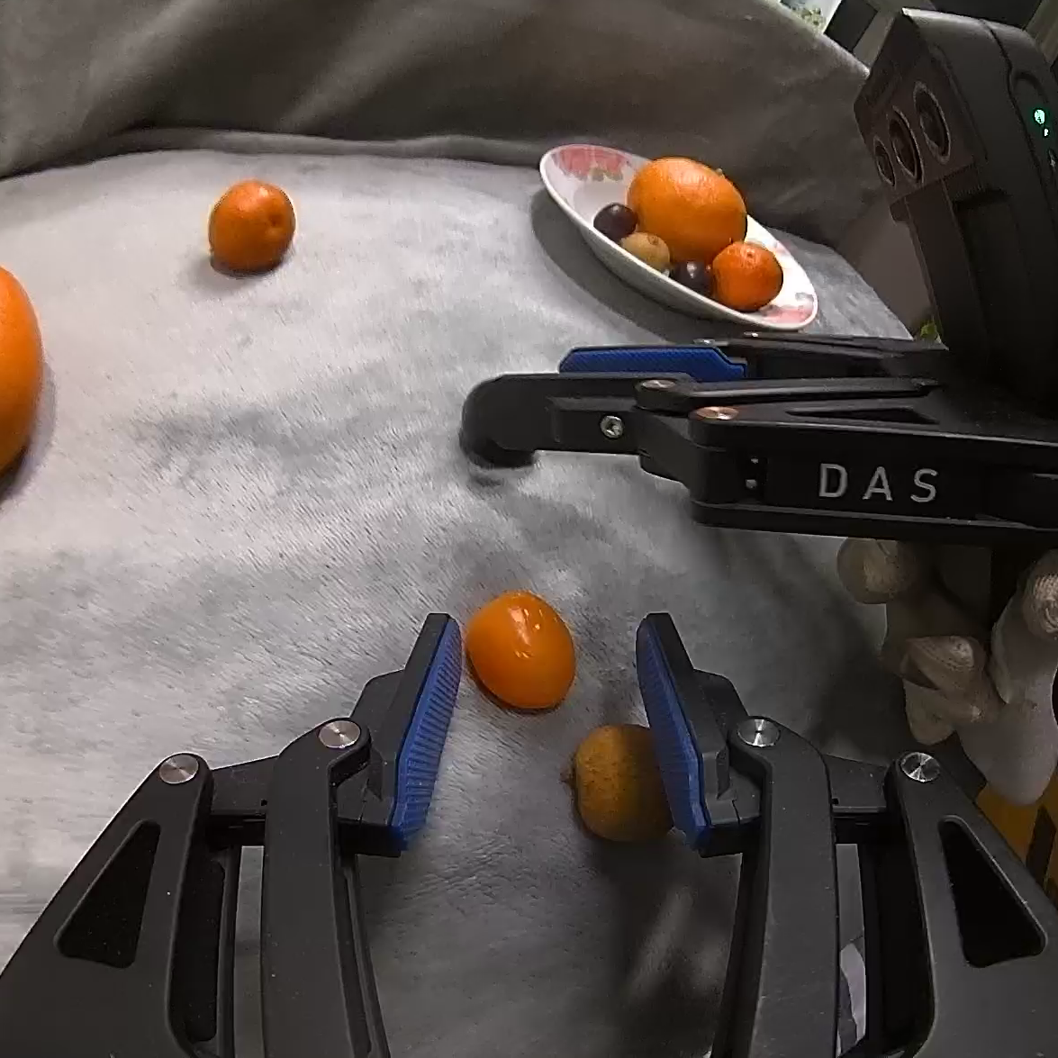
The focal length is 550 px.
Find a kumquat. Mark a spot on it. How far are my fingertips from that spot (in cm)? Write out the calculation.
Where the fingertips would meet: pixel (548, 629), depth ≈ 13.1 cm
Kumquat: pixel (519, 648), depth ≈ 12.1 cm
Forward = object depth - fingertip depth = 12.1 - 13.1 = -1.0 cm
Right of the fingertips ≈ -0.6 cm
Down from the fingertips ≈ 0.2 cm
Distance = sqrt(forward^2 + right^2 + down^2) = sqrt((-1.0)^2 + (-0.6)^2 + 0.2^2) = 1.2 cm
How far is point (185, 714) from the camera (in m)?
0.097
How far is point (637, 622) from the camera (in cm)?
15.4
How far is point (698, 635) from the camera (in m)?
0.158
